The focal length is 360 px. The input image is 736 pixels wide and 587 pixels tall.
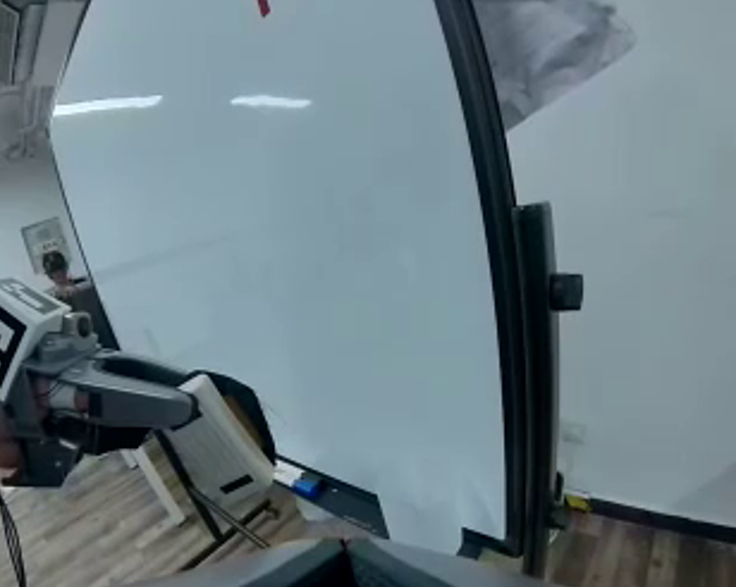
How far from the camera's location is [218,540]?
1195 mm

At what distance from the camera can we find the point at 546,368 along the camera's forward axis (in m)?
0.231

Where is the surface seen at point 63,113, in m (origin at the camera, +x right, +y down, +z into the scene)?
(-0.763, -0.509, 0.734)

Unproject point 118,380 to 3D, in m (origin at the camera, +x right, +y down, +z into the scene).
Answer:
(-0.181, 0.057, 0.221)

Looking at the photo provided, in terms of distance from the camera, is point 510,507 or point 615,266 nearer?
point 510,507

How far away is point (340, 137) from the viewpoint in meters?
0.291

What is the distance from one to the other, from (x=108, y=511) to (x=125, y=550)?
0.436 metres

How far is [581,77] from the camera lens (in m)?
0.214

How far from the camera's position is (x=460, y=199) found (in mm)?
249

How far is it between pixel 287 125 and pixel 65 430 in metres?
0.321

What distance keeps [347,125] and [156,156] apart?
1.190 feet

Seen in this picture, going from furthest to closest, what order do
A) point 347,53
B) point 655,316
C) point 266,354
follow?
1. point 655,316
2. point 266,354
3. point 347,53

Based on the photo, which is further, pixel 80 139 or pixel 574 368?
pixel 574 368

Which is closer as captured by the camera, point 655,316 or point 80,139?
point 80,139

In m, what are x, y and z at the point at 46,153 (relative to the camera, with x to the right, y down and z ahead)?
(-3.692, -1.850, 3.332)

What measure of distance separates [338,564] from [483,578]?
0.131 feet

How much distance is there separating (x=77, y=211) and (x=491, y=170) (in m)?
1.125

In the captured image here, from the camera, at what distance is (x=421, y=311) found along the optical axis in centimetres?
29.4

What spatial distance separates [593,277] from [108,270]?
1.318 m

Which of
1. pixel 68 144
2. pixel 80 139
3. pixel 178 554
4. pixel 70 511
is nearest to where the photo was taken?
pixel 80 139

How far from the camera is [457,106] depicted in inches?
9.10

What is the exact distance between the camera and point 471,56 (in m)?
0.214

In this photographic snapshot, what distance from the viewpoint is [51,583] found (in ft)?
3.371
